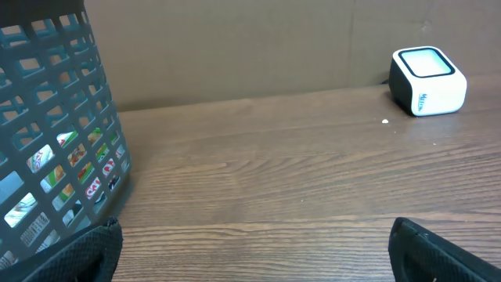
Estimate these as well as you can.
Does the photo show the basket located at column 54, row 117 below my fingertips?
No.

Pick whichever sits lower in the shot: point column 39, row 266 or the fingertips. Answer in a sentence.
In the shot, point column 39, row 266 appears lower than the fingertips.

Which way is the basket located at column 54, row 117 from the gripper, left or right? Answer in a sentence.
To line up with the basket, the gripper must shift left.

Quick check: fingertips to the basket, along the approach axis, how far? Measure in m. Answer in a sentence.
Depth-wise, along the approach, the basket lies in front of the fingers by 0.150 metres.

